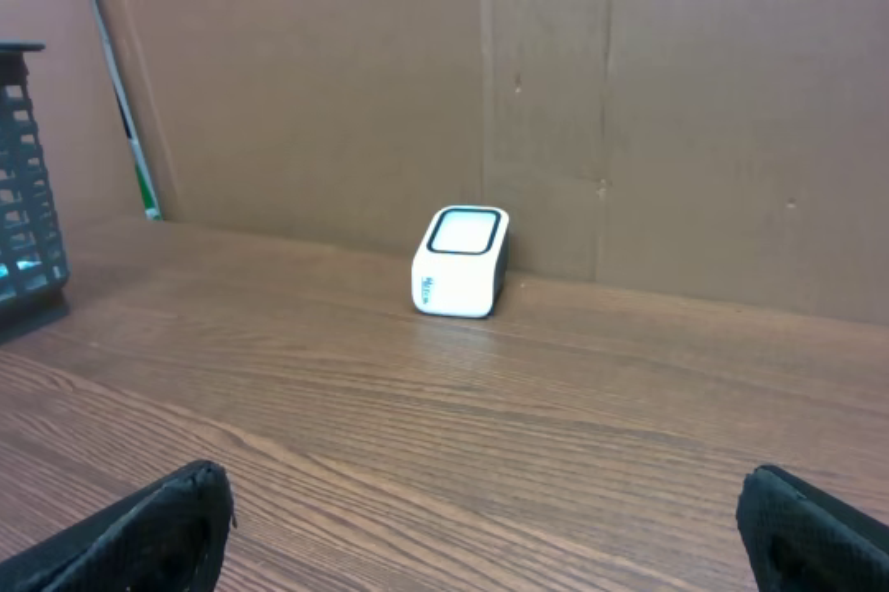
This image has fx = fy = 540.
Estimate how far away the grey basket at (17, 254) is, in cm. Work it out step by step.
True size ≈ 25.3 cm
Opposite edges: (18, 43), (18, 303)
Size in pixels = 303 - 43 = 260 px
Depth = focal length · true size / size in pixels = 540 · 25.3 / 260 = 52.5 cm
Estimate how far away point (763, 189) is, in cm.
54.0
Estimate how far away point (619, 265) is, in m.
0.636
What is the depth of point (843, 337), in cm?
52.0
